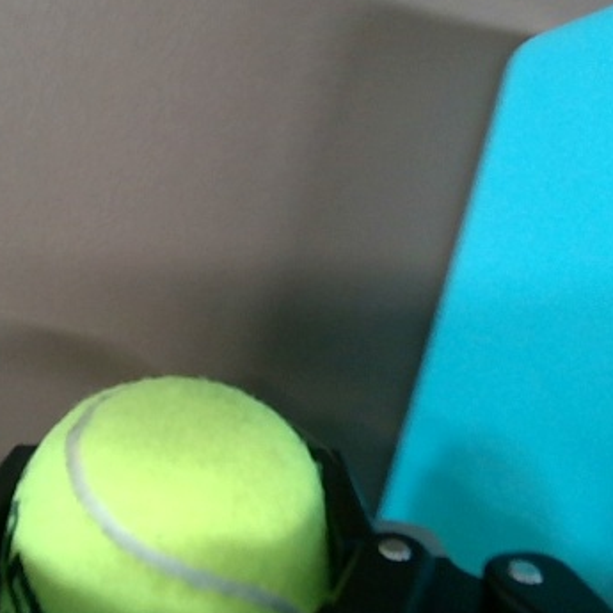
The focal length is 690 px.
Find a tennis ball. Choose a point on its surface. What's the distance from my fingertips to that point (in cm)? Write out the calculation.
Where the fingertips would meet: at (181, 480), depth: about 16.4 cm
Tennis ball: at (169, 512), depth: about 11.6 cm
Forward = object depth - fingertip depth = 11.6 - 16.4 = -4.8 cm
Right of the fingertips: about 0.1 cm
Down from the fingertips: about -1.2 cm
Distance = sqrt(forward^2 + right^2 + down^2) = sqrt((-4.8)^2 + 0.1^2 + (-1.2)^2) = 4.9 cm
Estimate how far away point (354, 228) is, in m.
0.183
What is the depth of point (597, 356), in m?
0.130
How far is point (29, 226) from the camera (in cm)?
16.7
